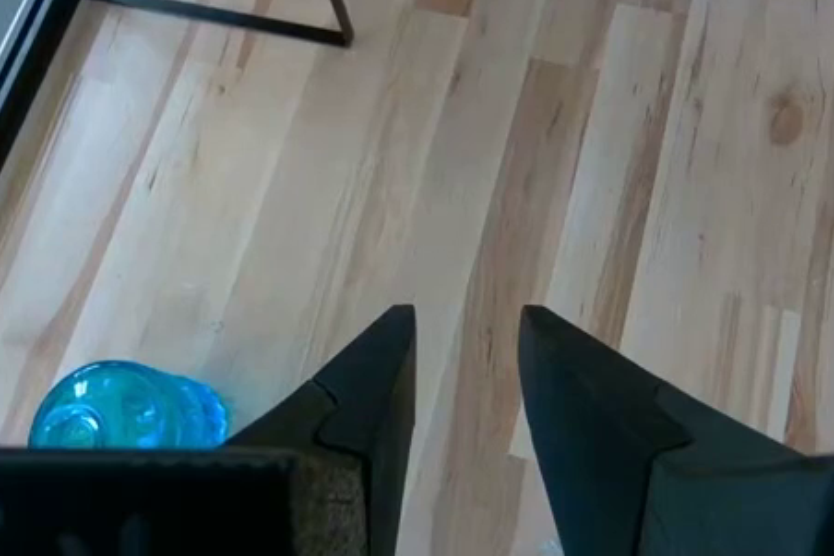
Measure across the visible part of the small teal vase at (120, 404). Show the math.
Real size ≈ 9.1 cm
Edge pixels: (39, 404), (224, 404)
Size in the image = 224 − 39 = 185 px
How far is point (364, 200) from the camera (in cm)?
36.1
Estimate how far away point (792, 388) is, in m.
0.307
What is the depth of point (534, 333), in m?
0.094
